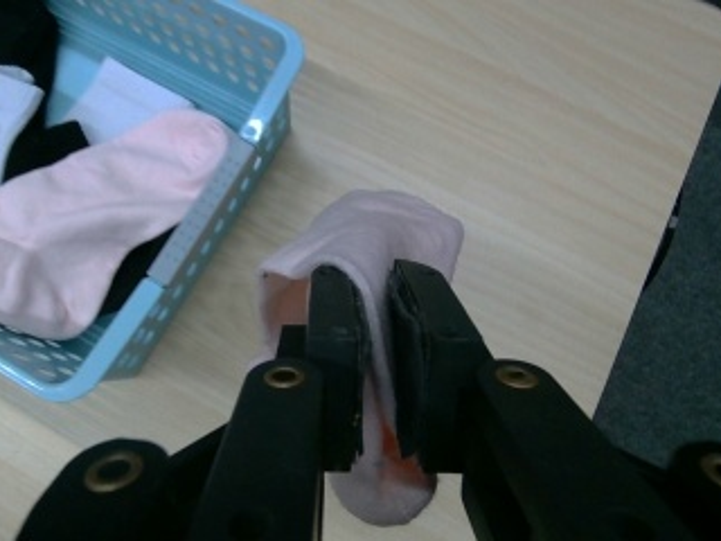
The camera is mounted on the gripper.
Q: Going by depth from the camera, is the point at (192, 429) the nearer one relative to the point at (444, 355)?
A: No.
Q: Checking: how far is the point at (654, 251) from my camera right now? Report lengths in centimeters. Digits only.
A: 32.7
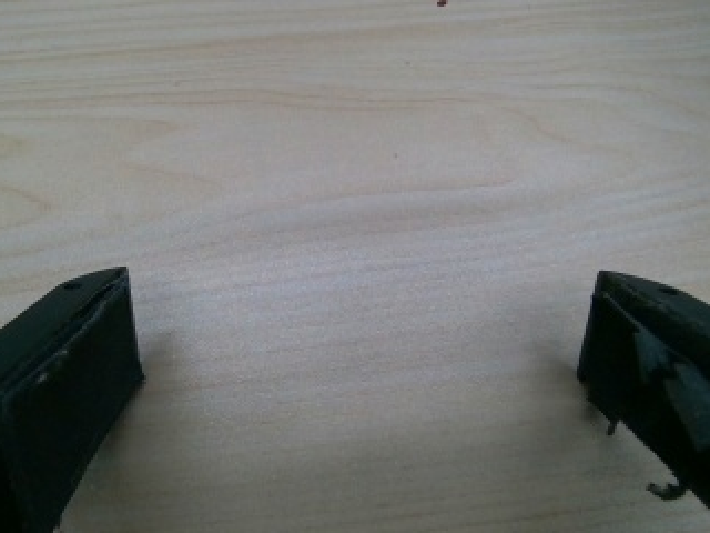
Q: Going by depth from the camera, is the point at (442, 132) the nearer one relative to the point at (267, 396)?
A: No.
Q: Checking: how far is the point at (575, 212) from my camera right now? Report lengths in centimeters. Digits only.
A: 13.4
